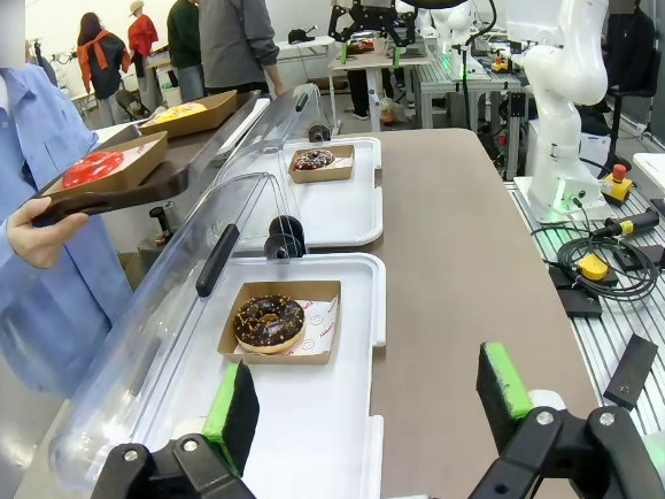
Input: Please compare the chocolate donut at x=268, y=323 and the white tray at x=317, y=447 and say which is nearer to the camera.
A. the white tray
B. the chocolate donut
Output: A. the white tray
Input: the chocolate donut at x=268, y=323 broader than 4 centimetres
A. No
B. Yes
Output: B. Yes
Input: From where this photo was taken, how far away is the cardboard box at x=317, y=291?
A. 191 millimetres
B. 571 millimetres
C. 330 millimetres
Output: B. 571 millimetres
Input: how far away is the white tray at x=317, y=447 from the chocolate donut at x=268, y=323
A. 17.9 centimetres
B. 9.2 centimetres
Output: A. 17.9 centimetres
